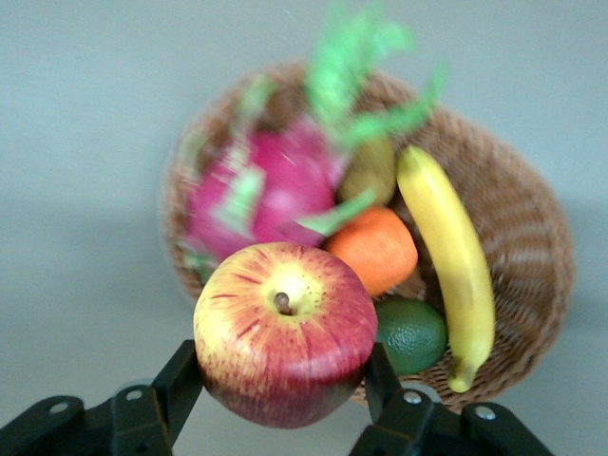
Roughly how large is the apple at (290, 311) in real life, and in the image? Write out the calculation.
Real size ≈ 6.8 cm
Opposite edges: (246, 419), (316, 248)
Size in pixels = √((316 − 246)² + (419 − 248)²) = 185 px
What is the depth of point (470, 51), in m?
0.344
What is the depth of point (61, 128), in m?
0.337
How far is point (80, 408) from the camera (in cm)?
10.5
